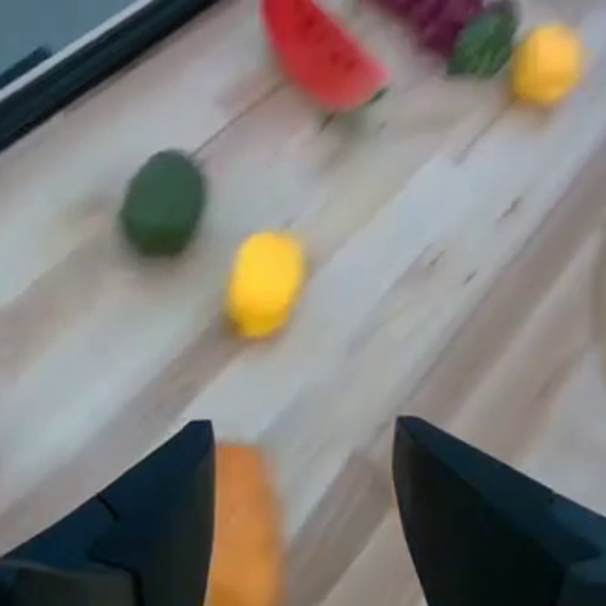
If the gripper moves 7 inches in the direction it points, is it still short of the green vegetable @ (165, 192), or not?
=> yes
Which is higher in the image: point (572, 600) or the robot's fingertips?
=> In the image, the robot's fingertips appear higher than point (572, 600).
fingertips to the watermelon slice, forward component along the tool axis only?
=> 15.3 inches along the approach axis.
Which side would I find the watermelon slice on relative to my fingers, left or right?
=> Pretty sure it's right.
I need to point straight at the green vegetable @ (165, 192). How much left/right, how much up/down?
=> About 2.5 inches to the left and 0.6 inches up.
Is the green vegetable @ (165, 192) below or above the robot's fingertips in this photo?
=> In the photo, the green vegetable @ (165, 192) is above the robot's fingertips.
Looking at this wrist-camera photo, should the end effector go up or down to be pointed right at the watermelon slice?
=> Should be up.
